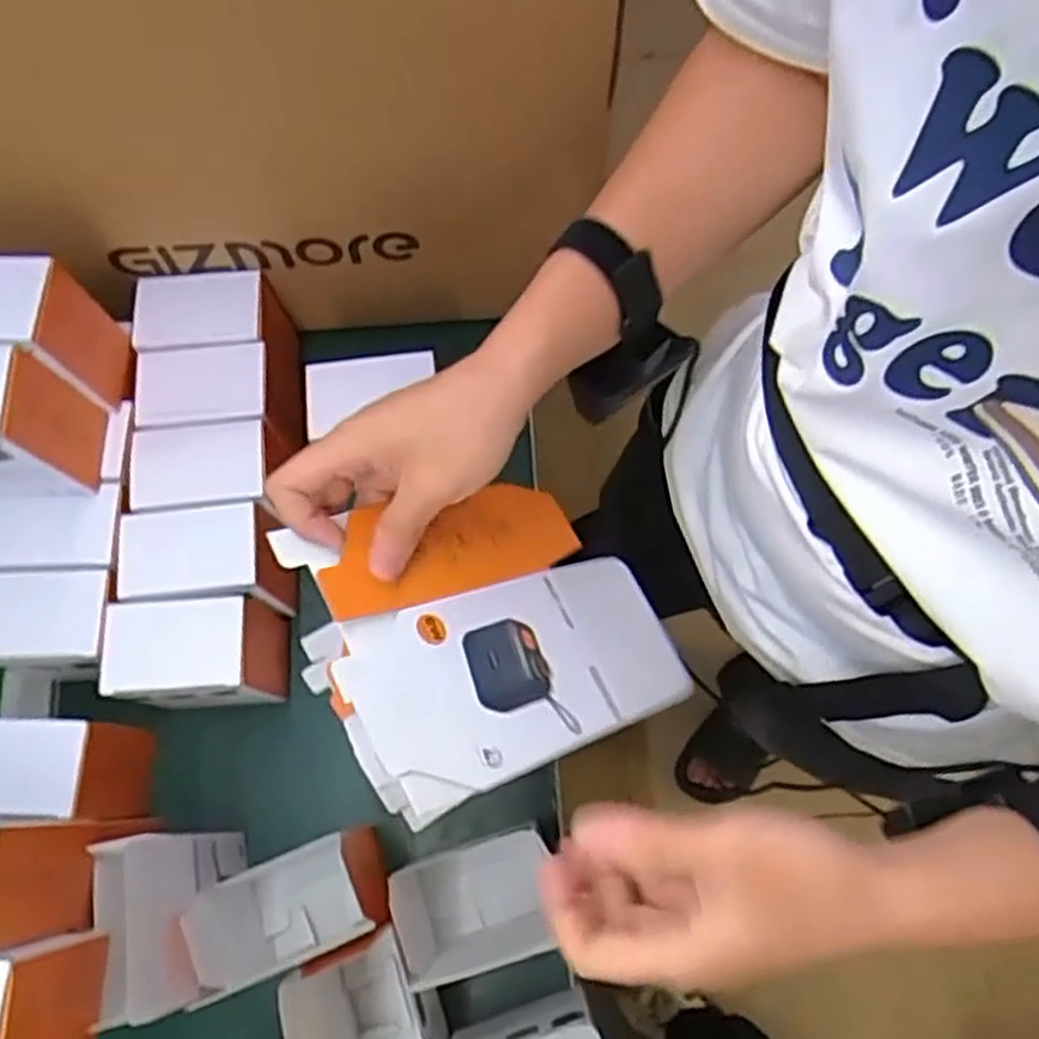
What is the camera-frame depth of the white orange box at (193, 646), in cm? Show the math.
Edges: (101, 652), (290, 652)
Actual size across the line of sight ≈ 13.9 cm
Size in the image = 290 − 101 = 189 px
Focal length ≈ 870 px
Distance from the camera = focal length × actual size ÷ size in the image = 870 × 13.9 ÷ 189 = 64.0 cm
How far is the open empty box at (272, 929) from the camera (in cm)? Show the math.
Edges: (188, 952), (385, 868)
Actual size across the line of sight ≈ 14.4 cm
Size in the image = √((385 − 188)² + (952 − 868)²) = 214 px
Distance from the camera = focal length × actual size ÷ size in the image = 870 × 14.4 ÷ 214 = 58.5 cm
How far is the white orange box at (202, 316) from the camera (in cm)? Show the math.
Edges: (132, 326), (287, 314)
Actual size across the line of sight ≈ 12.8 cm
Size in the image = √((287 − 132)² + (326 − 314)²) = 155 px
Distance from the camera = focal length × actual size ÷ size in the image = 870 × 12.8 ÷ 155 = 71.8 cm
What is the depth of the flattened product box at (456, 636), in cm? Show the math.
Edges: (336, 711), (628, 568)
Actual size across the line of sight ≈ 17.8 cm
Size in the image = √((628 − 336)² + (711 − 568)²) = 325 px
Distance from the camera = focal length × actual size ÷ size in the image = 870 × 17.8 ÷ 325 = 47.6 cm
